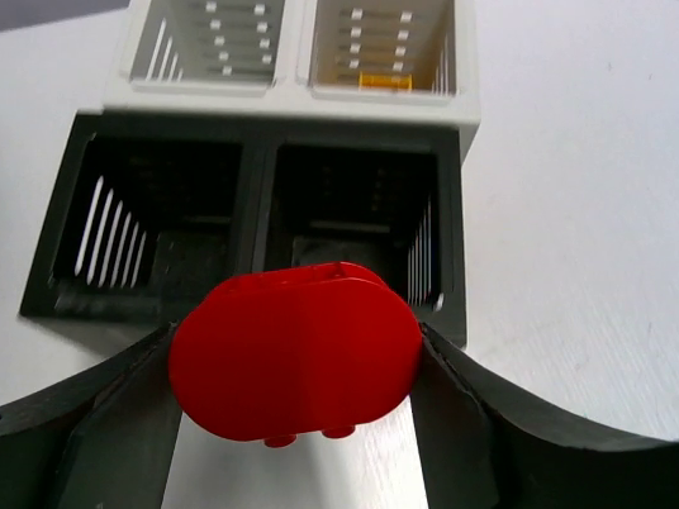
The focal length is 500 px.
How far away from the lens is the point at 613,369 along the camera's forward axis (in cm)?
32.8

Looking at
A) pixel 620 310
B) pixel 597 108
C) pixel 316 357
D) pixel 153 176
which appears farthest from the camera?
pixel 597 108

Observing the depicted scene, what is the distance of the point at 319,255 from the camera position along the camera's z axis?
33.4 centimetres

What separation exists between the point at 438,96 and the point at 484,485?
0.206 meters

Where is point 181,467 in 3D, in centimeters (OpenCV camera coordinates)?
(-9.8, 13.2, 29.6)

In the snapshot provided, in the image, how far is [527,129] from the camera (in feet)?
1.323

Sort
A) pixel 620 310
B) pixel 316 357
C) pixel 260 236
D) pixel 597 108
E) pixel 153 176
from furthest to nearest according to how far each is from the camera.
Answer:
pixel 597 108, pixel 620 310, pixel 153 176, pixel 260 236, pixel 316 357

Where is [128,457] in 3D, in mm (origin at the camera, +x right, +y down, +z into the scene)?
(-42, 41, 95)

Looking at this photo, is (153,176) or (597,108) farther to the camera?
(597,108)

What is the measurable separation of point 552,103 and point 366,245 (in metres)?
0.210

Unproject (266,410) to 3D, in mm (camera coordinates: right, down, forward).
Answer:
(-19, 40, 124)

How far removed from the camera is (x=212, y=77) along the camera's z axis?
0.351 m

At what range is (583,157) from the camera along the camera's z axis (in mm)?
394

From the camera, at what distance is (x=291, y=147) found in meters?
0.239

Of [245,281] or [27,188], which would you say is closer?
[245,281]

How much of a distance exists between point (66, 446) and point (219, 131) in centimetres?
18.9

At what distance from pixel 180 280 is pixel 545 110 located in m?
0.314

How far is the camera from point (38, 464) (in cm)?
6.5

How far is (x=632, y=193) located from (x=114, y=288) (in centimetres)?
36.7

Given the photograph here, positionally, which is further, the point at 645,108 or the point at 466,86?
the point at 645,108

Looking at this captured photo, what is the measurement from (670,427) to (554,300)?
10.4cm

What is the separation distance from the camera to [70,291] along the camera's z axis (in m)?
0.205

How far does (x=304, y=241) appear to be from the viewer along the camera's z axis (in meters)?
0.339
